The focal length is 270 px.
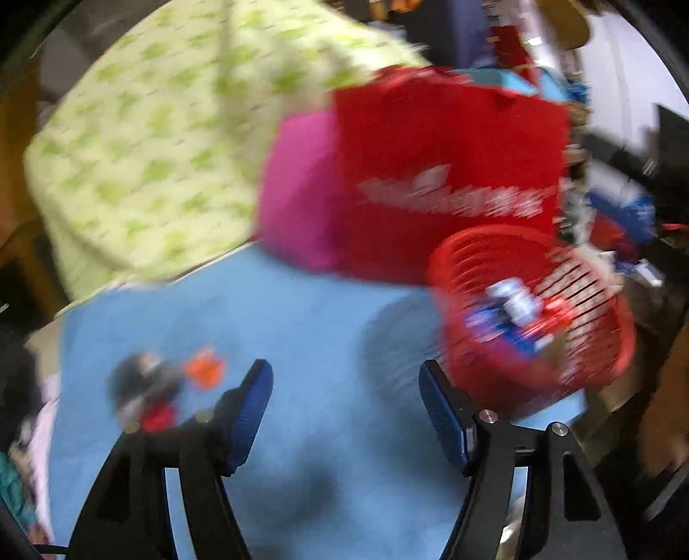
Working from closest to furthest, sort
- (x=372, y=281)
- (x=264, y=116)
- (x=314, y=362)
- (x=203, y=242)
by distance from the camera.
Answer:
(x=314, y=362) → (x=372, y=281) → (x=264, y=116) → (x=203, y=242)

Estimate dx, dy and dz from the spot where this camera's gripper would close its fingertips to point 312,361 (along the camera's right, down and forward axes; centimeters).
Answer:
(-4.1, 5.4, 21.7)

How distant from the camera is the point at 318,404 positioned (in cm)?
29.3

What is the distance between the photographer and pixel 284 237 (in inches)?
20.84

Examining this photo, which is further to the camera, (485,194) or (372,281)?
(372,281)

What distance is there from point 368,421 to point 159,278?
0.73 metres

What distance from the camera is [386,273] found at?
42.7 centimetres

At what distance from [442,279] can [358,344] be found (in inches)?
7.07

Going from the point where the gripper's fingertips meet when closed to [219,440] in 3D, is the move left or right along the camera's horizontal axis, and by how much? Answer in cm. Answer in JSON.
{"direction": "left", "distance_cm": 3.7}

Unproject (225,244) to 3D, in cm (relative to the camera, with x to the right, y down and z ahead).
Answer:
(-38.4, -16.8, 79.3)

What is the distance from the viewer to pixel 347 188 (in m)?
0.35

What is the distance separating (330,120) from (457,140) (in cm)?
17.0

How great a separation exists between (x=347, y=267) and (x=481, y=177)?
269 millimetres

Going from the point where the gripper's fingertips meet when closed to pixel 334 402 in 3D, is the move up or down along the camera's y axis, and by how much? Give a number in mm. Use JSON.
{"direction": "down", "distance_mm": 90}

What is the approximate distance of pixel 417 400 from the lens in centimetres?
27.7

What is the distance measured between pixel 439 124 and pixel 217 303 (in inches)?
19.59

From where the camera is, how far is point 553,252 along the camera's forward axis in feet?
0.85

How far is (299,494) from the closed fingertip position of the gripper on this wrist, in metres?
0.18

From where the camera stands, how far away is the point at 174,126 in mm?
670

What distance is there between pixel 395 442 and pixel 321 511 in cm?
10.4

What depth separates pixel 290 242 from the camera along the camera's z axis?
20.53 inches

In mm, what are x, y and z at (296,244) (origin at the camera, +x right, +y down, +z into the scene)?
(-92, -101, 511)

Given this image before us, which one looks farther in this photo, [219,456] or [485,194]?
[485,194]

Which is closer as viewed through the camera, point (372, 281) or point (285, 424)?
point (285, 424)

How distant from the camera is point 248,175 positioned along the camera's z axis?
32.52 inches

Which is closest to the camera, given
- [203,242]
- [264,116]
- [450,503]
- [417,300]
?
[450,503]

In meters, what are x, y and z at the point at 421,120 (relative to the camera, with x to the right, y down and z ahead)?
(0.086, -0.194, 0.238)
